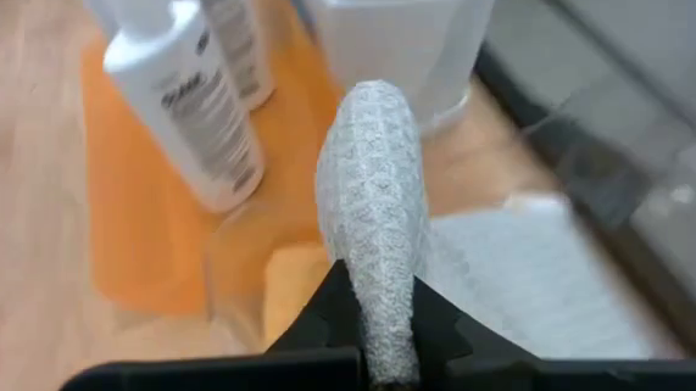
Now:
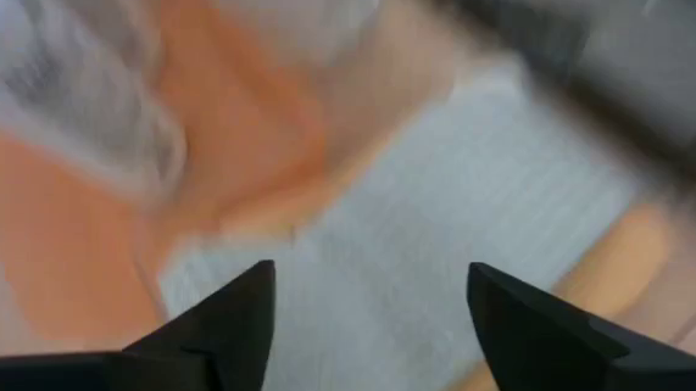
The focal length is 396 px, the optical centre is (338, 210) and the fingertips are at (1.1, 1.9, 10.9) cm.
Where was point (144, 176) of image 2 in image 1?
[222, 185]
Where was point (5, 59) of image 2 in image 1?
[164, 72]
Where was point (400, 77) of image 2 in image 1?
[459, 183]
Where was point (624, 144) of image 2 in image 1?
[645, 304]
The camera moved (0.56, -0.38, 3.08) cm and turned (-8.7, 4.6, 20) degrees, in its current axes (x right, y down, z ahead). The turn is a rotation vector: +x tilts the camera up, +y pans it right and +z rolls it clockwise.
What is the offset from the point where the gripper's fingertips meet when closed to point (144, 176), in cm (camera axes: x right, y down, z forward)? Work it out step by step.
Match in image 1: (222, 185)
Lens distortion: small
With the camera's turn undone = (222, 185) rotated by (8.7, -4.6, -20) degrees = (173, 172)
Parallax in x = 173 - 144 = 29 px
Pixels from centre = 173 - 338 = -165 px
Depth = (focal length * move right - pixels from centre * move ahead) / parallax = (396 * 0.56 - (-165) * 3.08) / 29 = (221.76 - (-508.2)) / 29 = 729.96 / 29 = 25.2 cm
Right of the camera = (x - centre x) * depth / focal length = (144 - 338) * 25.2 / 396 = -12.3 cm
Down from the camera = (y - centre y) * depth / focal length = (176 - 210) * 25.2 / 396 = -2.2 cm
From the fingertips = (right, down, depth) - fingertips = (-12.3, -2.2, 25.2) - (1.1, 1.9, 10.9) = (-13.4, -4.1, 14.3) cm
Between the fingers? no
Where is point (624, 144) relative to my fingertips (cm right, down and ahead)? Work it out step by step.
Match in image 1: (645, 304)
Lens distortion: small
With the camera's turn undone = (645, 304) rotated by (8.7, -4.6, -20) degrees = (599, 142)
Parallax in x = 599 - 624 = -25 px
Pixels from centre = 599 - 338 = 261 px
Depth = (focal length * move right - pixels from centre * move ahead) / parallax = (396 * 0.56 - 261 * 3.08) / (-25) = (221.76 - 803.88) / (-25) = -582.12 / (-25) = 23.3 cm
Right of the camera ≈ 17.1 cm
Down from the camera ≈ -3.9 cm
From the fingertips = (right, down, depth) - fingertips = (17.1, -3.9, 23.3) - (1.1, 1.9, 10.9) = (16.0, -5.8, 12.4) cm
Between the fingers? no
